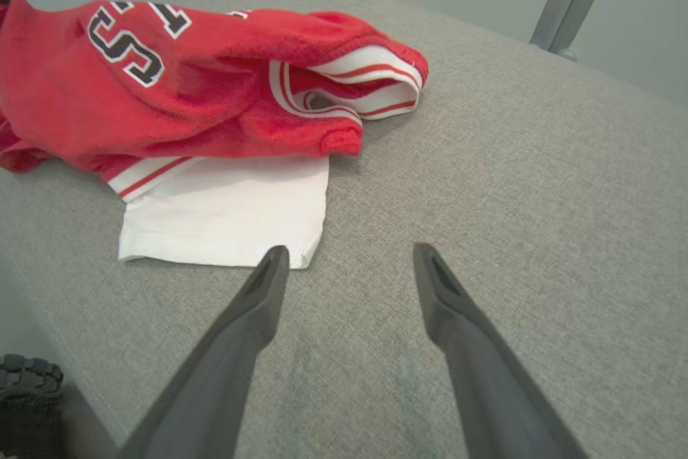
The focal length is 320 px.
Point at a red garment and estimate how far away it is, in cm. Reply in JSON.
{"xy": [144, 85], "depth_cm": 17.1}
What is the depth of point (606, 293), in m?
0.155
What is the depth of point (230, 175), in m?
0.209
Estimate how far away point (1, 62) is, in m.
0.207
